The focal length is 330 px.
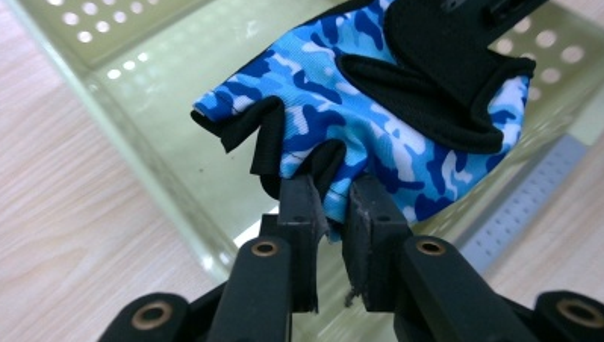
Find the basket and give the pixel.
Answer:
(94, 90)

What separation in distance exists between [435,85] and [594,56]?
13.0 centimetres

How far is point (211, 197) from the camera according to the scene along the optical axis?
0.212 m

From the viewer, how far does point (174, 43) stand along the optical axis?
26.6 centimetres

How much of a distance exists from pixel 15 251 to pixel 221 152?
0.454 ft

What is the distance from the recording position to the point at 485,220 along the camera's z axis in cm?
12.4

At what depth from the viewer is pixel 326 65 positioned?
0.311 ft

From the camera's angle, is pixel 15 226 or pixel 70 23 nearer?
pixel 15 226

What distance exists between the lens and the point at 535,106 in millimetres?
201

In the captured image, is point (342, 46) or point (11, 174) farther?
point (11, 174)

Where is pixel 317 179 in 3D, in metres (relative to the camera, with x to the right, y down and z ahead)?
(0.004, 0.002, 0.096)

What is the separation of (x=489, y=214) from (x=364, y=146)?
0.065 m

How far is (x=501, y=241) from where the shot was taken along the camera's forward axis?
11.8cm

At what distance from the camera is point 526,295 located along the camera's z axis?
186 mm

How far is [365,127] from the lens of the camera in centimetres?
9.4

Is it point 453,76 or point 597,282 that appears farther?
point 597,282

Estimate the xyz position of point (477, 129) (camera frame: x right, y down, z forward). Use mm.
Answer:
(51, -12, 95)

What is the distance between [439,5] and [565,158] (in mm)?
84
